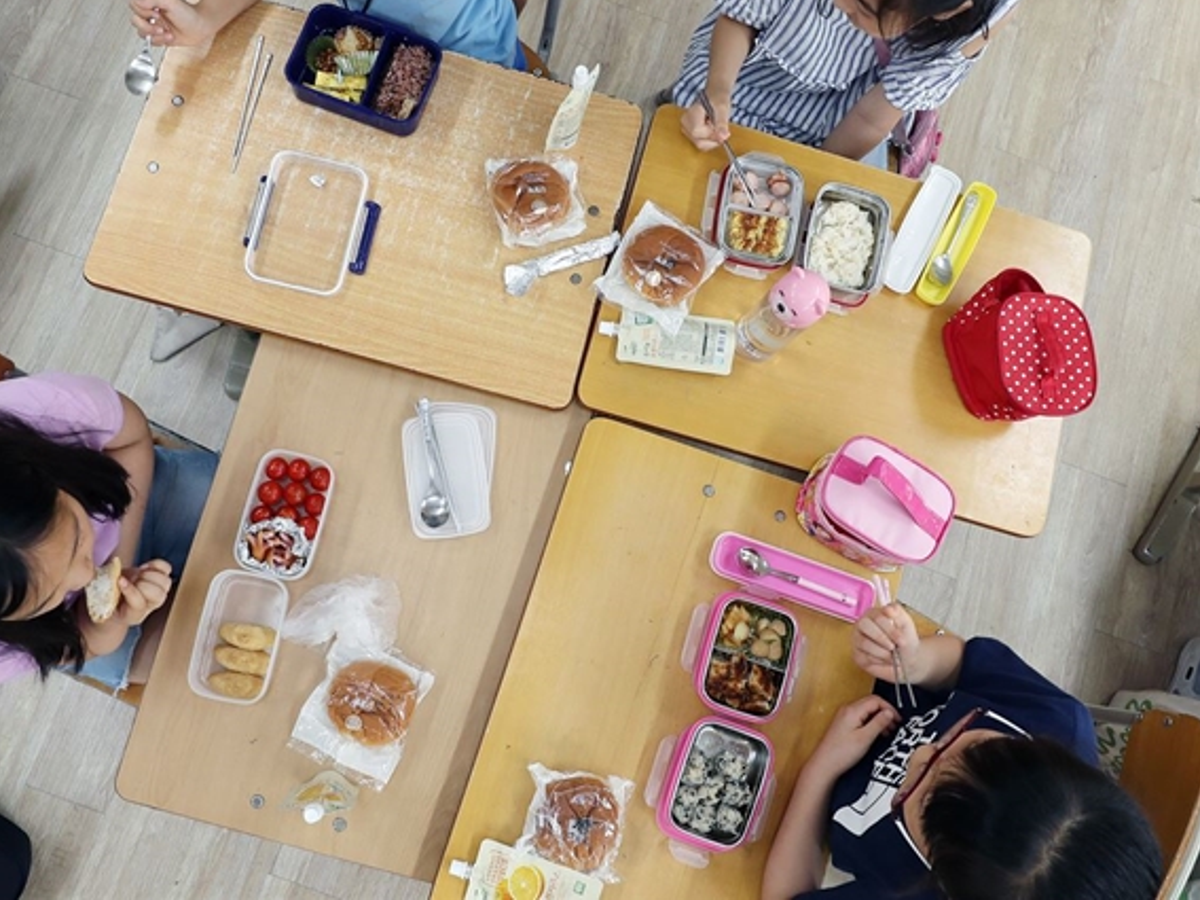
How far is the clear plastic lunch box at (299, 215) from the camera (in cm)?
140.2
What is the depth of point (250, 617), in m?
1.347
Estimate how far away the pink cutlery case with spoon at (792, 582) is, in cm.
136.8
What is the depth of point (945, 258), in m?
1.456
